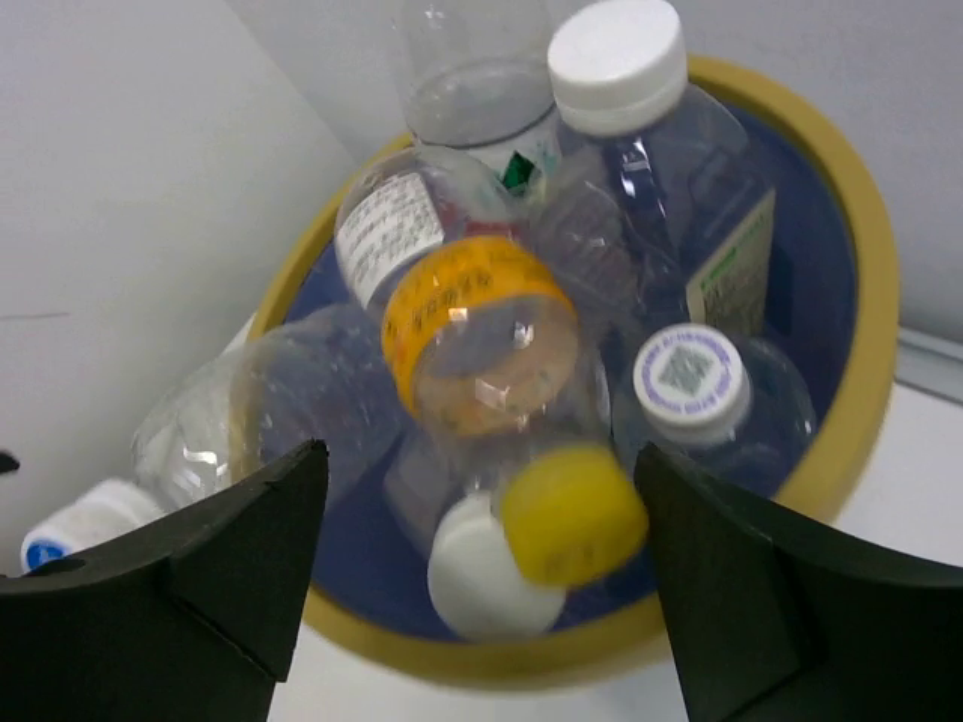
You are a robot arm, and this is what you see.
Operator: How far do I shift left or right to line up with the orange label at <473, 269>? (in cm)
Robot: The horizontal offset in the image from the tool tip to the orange label at <473, 269> is 0.2 cm left.
Operator: Checking: how far is the orange label at <473, 269> from my camera right now? (in cm)
Robot: The orange label at <473, 269> appears at a camera distance of 16.3 cm.
